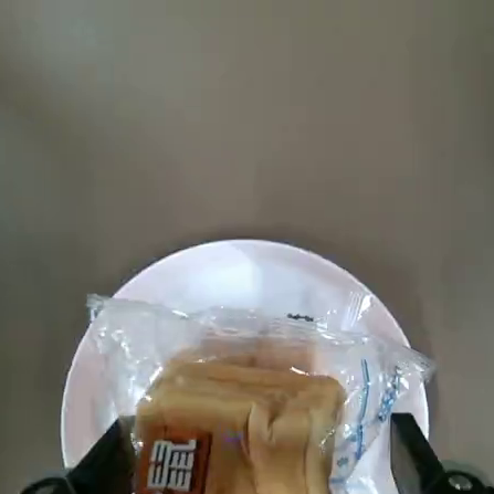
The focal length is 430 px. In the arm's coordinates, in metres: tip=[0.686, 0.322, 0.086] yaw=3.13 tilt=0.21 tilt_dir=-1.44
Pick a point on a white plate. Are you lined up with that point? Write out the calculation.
White plate: at (277, 279)
Going straight down, the gripper lands at: (269, 417)
Gap right in the picture ≈ -0.003 m
Gap up in the picture ≈ 0.055 m
Picture right, in the arm's axes = (cos(yaw), sin(yaw)) = (cos(3.13), sin(3.13)) = (-1.000, 0.012)
Picture up, in the arm's axes = (-sin(yaw), cos(yaw)) = (-0.012, -1.000)
Move = gap right × picture right + gap up × picture up = -0.003 × (-1.000, 0.012) + 0.055 × (-0.012, -1.000) = (0.002, -0.055) m
Goal = tip + move = (0.686, 0.322) + (0.002, -0.055) = (0.688, 0.267) m
Distance to move = √(0.002² + (-0.055)²) = 0.055 m
Lined up (within 0.02 m)? 0.055 ≥ 0.02, so no
